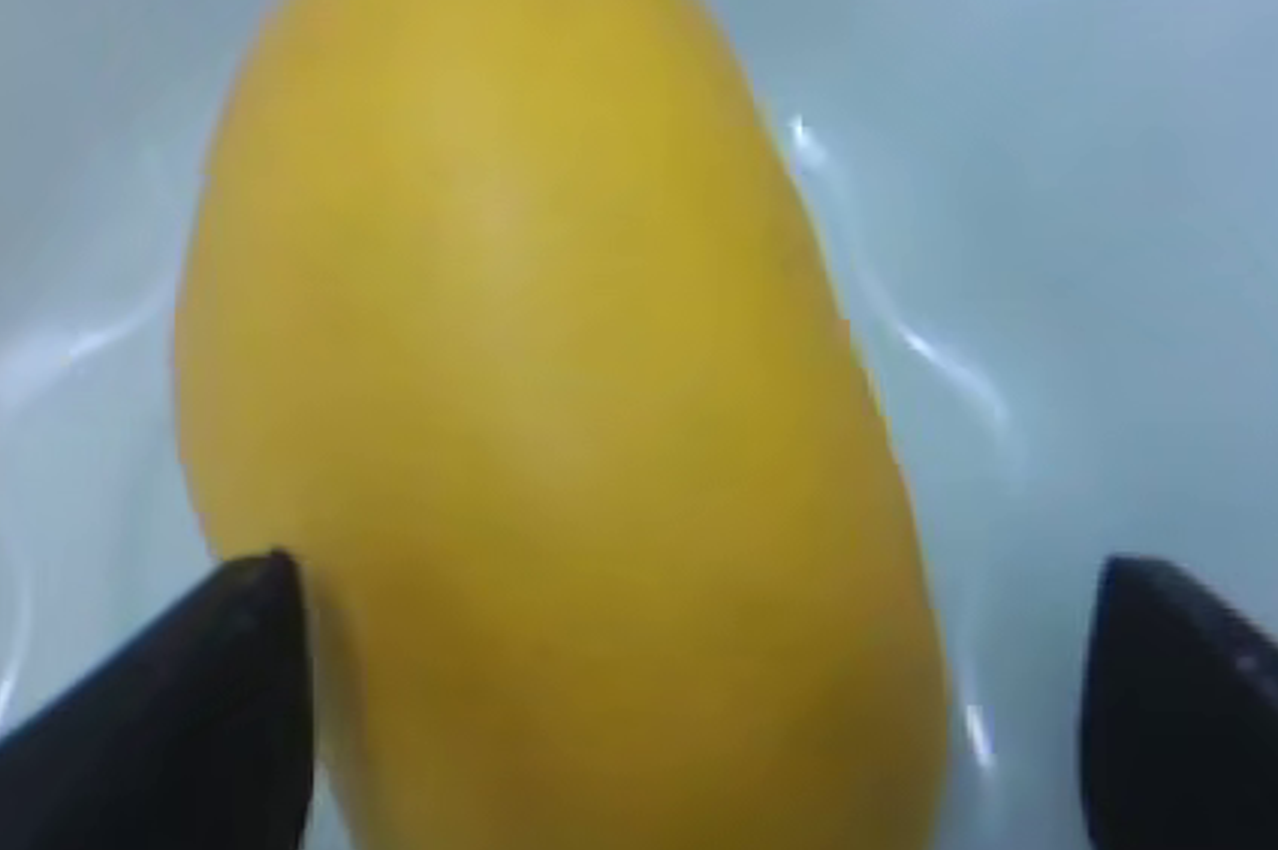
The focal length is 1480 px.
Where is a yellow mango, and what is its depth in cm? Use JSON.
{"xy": [556, 441], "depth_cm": 11.2}
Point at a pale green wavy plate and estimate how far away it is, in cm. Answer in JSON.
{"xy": [1198, 140], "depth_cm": 15.4}
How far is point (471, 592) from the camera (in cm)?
11.2
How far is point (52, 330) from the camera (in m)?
0.18
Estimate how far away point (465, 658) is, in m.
0.11
